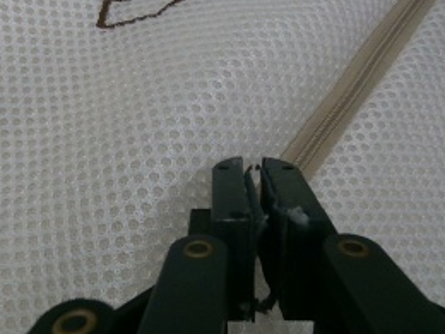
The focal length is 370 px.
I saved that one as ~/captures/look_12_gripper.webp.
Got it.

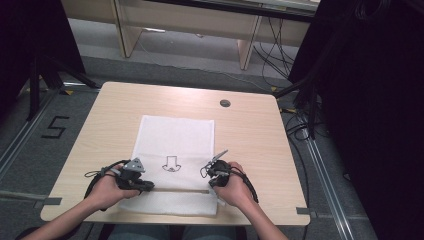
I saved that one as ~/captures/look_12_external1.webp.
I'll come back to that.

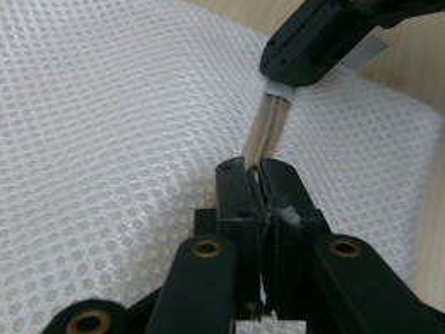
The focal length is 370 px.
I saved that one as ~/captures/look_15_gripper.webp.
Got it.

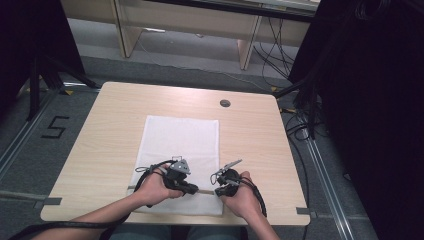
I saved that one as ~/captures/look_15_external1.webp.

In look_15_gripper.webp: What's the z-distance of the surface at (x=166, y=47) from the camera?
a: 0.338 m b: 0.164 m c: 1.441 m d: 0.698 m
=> b: 0.164 m
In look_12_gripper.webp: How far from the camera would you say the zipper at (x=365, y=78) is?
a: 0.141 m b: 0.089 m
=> a: 0.141 m
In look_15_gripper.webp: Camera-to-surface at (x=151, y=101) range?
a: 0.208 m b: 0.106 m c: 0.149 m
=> c: 0.149 m
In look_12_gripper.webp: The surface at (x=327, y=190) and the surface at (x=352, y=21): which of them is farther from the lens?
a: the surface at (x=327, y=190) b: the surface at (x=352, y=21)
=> b: the surface at (x=352, y=21)
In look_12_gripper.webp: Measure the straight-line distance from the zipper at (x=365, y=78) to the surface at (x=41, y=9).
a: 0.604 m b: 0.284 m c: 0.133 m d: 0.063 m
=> c: 0.133 m
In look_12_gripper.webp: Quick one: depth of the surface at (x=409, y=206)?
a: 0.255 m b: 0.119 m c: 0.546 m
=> b: 0.119 m
